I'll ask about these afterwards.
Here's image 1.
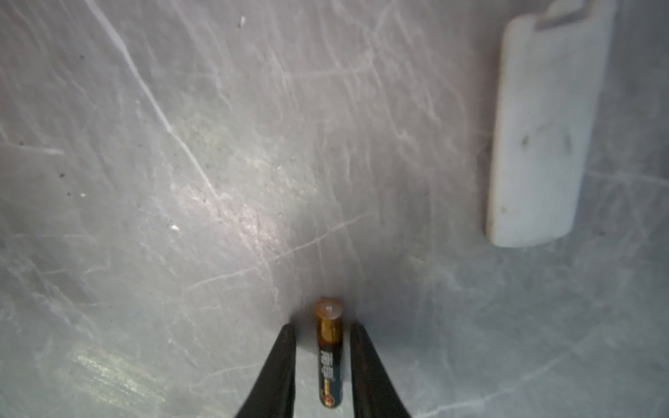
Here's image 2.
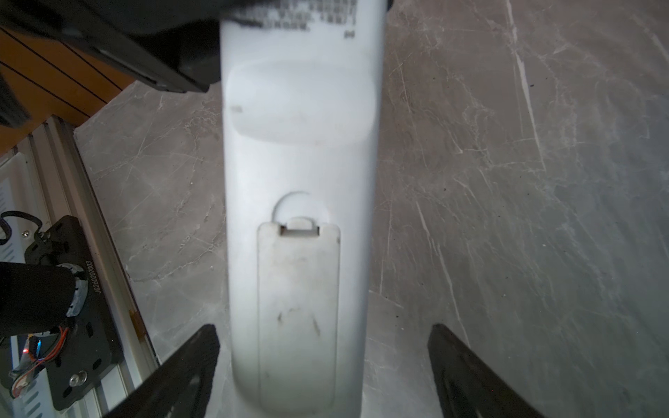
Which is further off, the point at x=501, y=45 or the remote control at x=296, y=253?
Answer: the point at x=501, y=45
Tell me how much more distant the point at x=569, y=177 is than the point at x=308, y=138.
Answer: 138 millimeters more distance.
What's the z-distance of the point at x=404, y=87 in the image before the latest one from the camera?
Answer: Estimated at 70 millimeters.
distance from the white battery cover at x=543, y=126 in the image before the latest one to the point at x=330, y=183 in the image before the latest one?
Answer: Estimated: 62 millimeters.
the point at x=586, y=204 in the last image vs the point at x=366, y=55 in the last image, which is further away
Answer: That's the point at x=586, y=204 in the last image.
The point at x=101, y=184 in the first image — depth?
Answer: Depth: 86 millimeters.
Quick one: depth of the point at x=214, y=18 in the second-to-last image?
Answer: Close to 69 millimeters.
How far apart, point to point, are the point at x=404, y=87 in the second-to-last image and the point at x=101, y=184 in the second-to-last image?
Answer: About 110 millimeters, straight-line.
